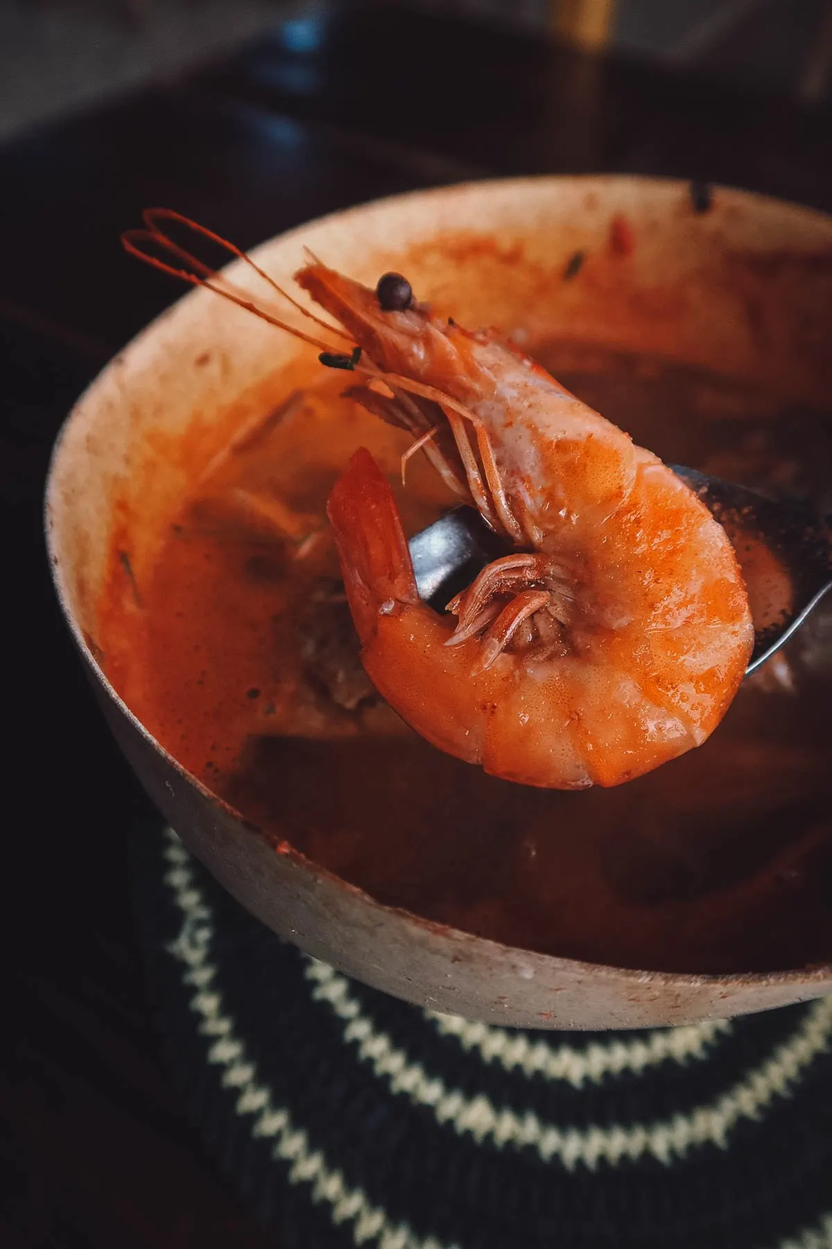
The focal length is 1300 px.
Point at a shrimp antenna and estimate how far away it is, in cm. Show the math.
Pixel: (211, 274)
Edge pixels: (126, 231), (348, 338)
Size in pixels = √((348 - 126)² + (338 - 231)²) = 246 px
Actual size ≈ 4.2 cm
Distance = focal length · actual size / size in pixels = 1300 · 4.2 / 246 = 22.2 cm
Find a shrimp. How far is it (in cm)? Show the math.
Pixel: (568, 574)
Edge pixels: (323, 265), (663, 760)
Size in pixels = √((663 - 323)² + (760 - 265)²) = 601 px
Actual size ≈ 9.0 cm
Distance = focal length · actual size / size in pixels = 1300 · 9.0 / 601 = 19.5 cm
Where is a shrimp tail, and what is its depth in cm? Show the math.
Pixel: (369, 545)
Edge pixels: (360, 447), (372, 635)
Size in pixels = √((372 - 360)² + (635 - 447)²) = 188 px
Actual size ≈ 2.9 cm
Distance = focal length · actual size / size in pixels = 1300 · 2.9 / 188 = 20.1 cm
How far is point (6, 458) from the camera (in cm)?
26.1
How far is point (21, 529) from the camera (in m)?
0.250
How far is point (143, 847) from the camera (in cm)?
20.8
